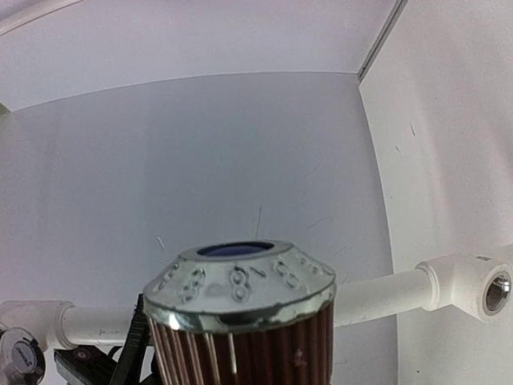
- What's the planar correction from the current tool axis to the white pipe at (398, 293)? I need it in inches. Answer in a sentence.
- Aligning the claw with the white pipe at (398, 293) in the gripper frame takes 3.3 inches to the right and 1.0 inches down.
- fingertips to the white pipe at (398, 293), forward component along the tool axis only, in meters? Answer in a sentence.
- The approach-axis offset between the TCP and the white pipe at (398, 293) is 0.056 meters.
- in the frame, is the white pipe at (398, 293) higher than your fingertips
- Yes.
